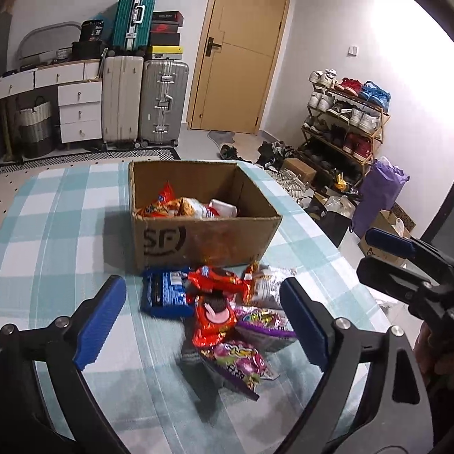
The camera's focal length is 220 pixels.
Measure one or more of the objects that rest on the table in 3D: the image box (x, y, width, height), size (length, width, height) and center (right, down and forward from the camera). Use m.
purple snack bag: [199, 340, 68, 61]; [0.074, 0.047, 0.065]; [0.012, 0.152, 0.196] m
blue snack package: [146, 271, 48, 48]; [0.060, 0.053, 0.031]; [-0.075, 0.092, 0.259] m

